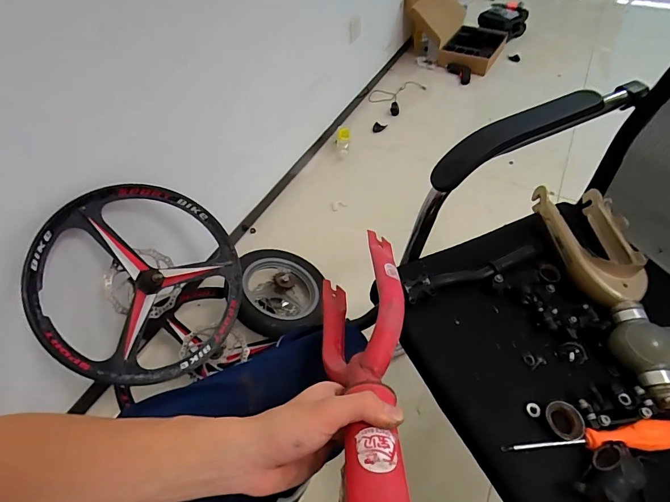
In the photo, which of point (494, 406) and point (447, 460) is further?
point (447, 460)

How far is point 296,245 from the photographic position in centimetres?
136.7

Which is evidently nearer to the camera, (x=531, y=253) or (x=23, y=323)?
(x=531, y=253)

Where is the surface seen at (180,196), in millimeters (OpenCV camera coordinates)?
(-364, -129, 888)

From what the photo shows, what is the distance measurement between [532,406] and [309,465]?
1.014 ft

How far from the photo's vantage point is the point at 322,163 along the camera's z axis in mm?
1534

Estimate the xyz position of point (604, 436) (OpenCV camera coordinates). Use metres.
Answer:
(0.312, 0.215, 0.437)

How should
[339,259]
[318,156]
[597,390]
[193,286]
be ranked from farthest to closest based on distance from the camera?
[318,156] → [339,259] → [193,286] → [597,390]

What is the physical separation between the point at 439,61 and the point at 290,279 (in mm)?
1492

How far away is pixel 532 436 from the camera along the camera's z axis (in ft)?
1.47

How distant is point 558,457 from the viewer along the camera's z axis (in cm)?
43.6

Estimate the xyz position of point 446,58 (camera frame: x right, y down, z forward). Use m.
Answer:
(0.548, -0.945, 1.855)

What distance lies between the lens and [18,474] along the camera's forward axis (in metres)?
0.27

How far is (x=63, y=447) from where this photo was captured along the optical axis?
0.913ft

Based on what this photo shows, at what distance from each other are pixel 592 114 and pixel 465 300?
326 mm

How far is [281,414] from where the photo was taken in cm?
29.2

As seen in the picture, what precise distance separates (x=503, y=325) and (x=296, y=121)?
106.3 cm

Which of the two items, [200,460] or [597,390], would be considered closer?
[200,460]

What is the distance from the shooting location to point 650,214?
114.3 cm

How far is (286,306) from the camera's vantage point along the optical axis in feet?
3.57

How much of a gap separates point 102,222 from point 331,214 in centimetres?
76.0

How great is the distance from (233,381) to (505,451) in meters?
0.33

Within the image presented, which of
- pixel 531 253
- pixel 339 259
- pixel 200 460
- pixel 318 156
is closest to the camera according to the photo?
pixel 200 460
